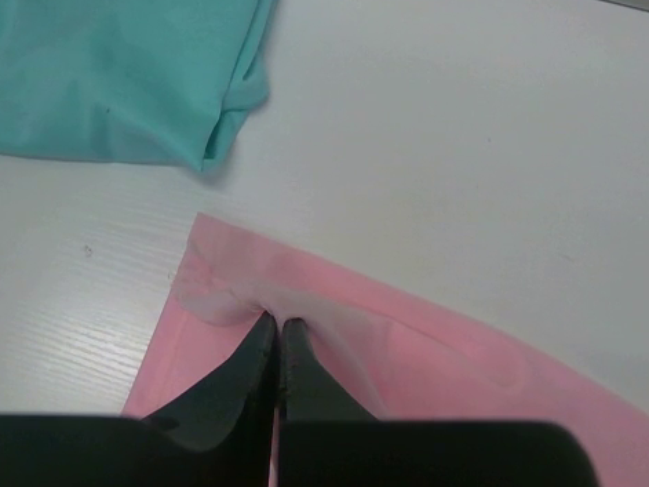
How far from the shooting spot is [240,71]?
355 mm

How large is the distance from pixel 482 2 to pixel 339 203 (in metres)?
0.200

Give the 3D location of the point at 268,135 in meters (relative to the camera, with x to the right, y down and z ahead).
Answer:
(-0.039, -0.074, 0.375)

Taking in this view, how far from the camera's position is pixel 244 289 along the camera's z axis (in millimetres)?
341

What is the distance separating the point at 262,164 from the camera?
36.9 centimetres

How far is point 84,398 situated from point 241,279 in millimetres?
119

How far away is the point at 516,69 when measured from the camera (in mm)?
410

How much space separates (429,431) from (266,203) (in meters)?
0.333

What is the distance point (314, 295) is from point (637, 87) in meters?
0.293

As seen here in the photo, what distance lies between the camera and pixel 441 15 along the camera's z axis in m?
0.415

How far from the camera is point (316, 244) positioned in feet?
1.175

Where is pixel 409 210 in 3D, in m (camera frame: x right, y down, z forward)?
(0.058, -0.022, 0.372)

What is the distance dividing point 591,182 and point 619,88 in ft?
0.269

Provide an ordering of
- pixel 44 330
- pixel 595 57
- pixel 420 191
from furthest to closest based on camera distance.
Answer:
pixel 595 57 → pixel 420 191 → pixel 44 330

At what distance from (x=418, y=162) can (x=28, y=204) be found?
0.862ft

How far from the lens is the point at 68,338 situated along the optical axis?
32.5 centimetres

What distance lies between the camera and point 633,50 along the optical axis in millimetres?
425

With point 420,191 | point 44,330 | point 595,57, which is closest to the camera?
point 44,330

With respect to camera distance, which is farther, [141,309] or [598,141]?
[598,141]

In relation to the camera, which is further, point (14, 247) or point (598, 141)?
point (598, 141)

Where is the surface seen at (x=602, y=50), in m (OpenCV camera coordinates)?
(0.212, -0.147, 0.423)

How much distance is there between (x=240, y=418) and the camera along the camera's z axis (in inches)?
3.04

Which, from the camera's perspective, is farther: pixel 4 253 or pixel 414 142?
pixel 414 142
